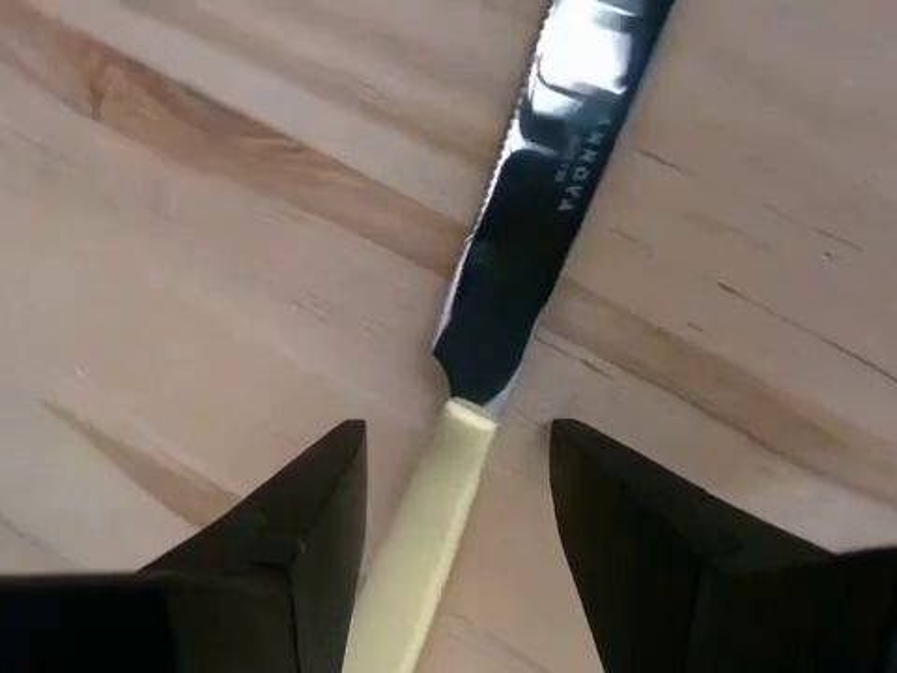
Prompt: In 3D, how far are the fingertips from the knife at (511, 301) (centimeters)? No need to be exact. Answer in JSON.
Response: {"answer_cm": 3}

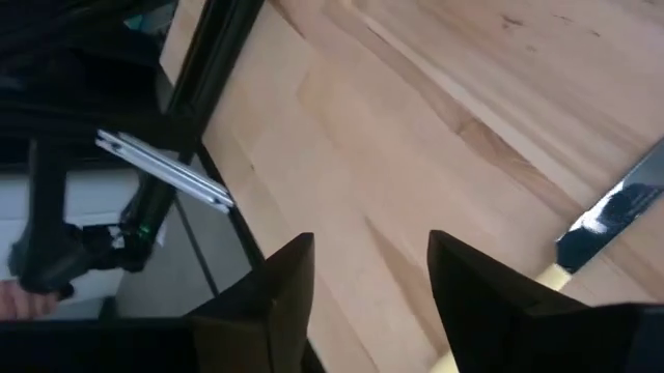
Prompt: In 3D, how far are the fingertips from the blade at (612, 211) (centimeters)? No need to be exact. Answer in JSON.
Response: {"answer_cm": 13}

